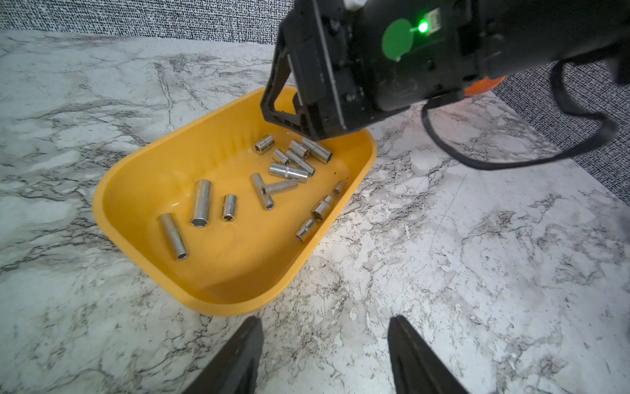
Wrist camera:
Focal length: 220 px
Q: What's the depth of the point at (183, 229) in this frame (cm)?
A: Close to 21.0 cm.
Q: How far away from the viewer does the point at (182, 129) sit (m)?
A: The point at (182, 129) sits about 0.199 m away.
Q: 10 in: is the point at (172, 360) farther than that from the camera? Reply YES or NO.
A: NO
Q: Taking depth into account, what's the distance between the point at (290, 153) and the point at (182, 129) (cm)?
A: Roughly 12.1 cm.
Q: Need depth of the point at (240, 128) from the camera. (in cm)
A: 25.6 cm or so.
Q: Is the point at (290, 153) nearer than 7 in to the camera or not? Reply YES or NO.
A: NO
